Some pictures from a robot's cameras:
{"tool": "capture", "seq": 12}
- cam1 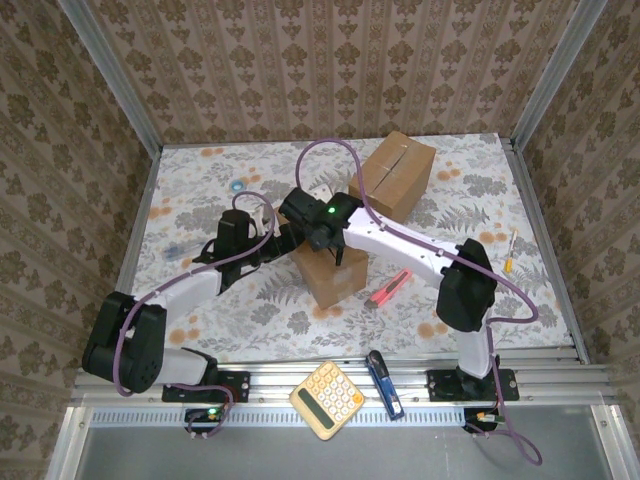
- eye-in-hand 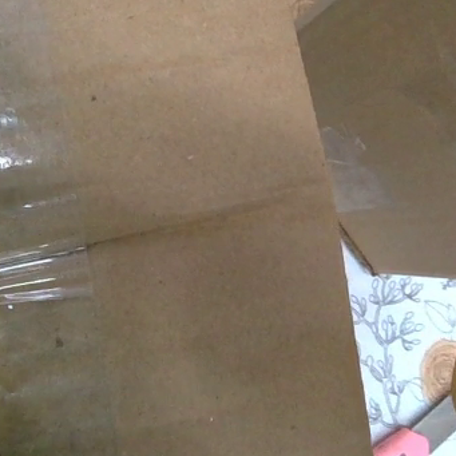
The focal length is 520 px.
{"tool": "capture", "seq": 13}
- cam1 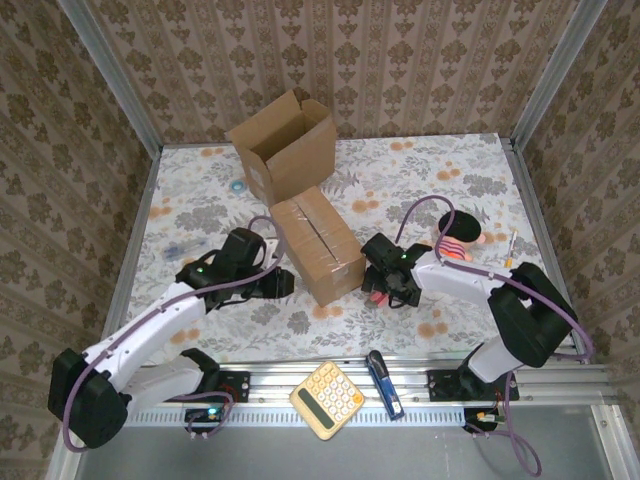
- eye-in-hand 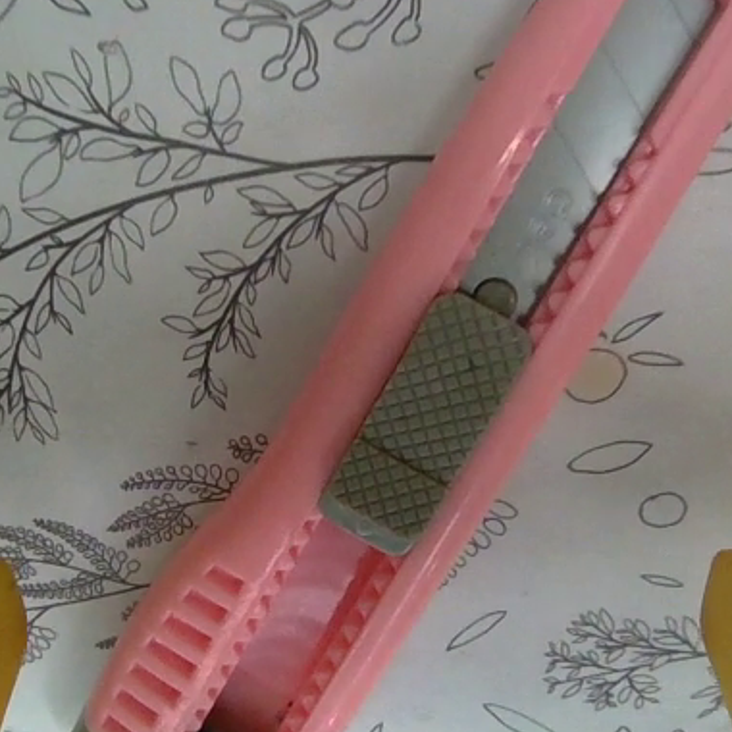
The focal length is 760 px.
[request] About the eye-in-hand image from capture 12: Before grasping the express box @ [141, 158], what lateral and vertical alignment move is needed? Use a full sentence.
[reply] In the wrist camera view, aligning the jaws with the express box @ [141, 158] takes a move of 1.5 centimetres to the left and 3.6 centimetres up.
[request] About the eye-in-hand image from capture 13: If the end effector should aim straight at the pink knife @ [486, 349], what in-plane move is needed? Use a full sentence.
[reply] To center the pink knife @ [486, 349] on the tool axis, the gripper moves 1.4 centimetres to the right and 3.0 centimetres up.
